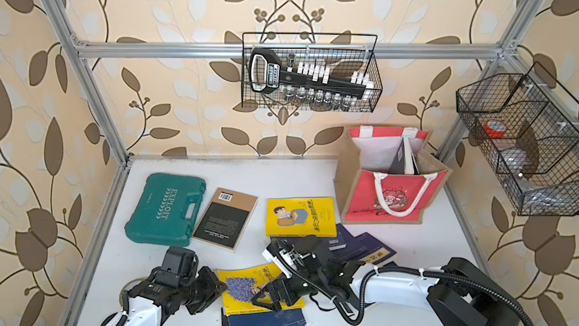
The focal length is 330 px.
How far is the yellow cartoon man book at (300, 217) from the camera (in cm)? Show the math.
Physical size ≈ 21.3 cm
Edge pixels: (265, 217), (335, 217)
Apparent size = 335 - 265 = 70 px
Depth = focal length × physical size / apparent size = 330 × 21.3 / 70 = 100.4 cm
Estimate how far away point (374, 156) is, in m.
1.04
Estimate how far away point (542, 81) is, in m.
0.81
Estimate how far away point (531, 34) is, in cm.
86.3
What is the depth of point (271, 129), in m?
1.15
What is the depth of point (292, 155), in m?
1.25
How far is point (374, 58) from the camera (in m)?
0.89
